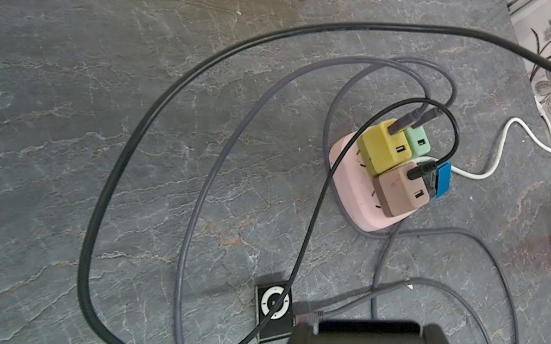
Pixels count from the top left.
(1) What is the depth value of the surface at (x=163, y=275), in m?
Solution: 0.301 m
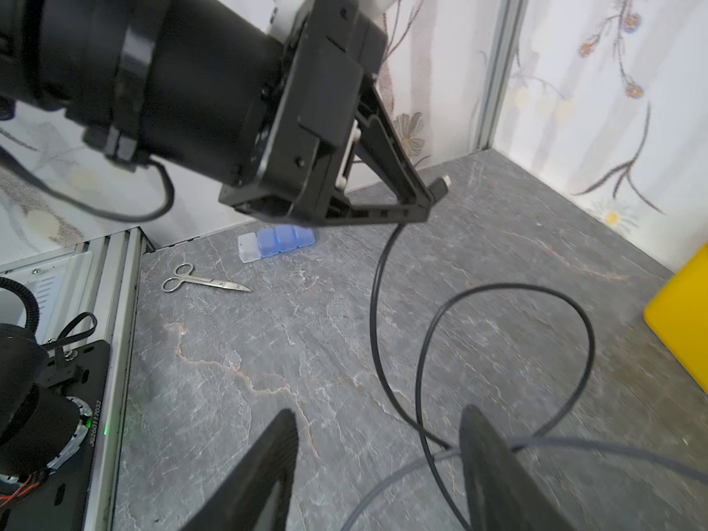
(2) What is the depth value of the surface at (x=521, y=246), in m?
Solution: 0.456 m
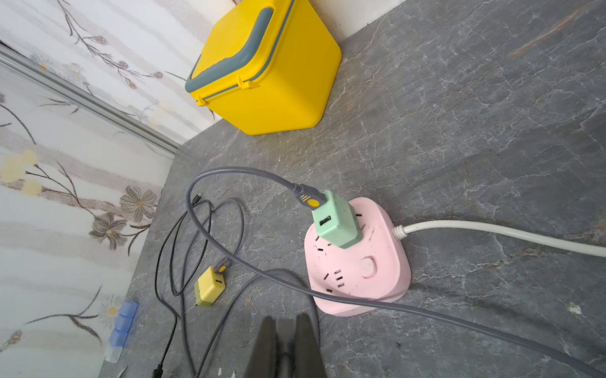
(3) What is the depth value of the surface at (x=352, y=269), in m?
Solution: 0.259 m
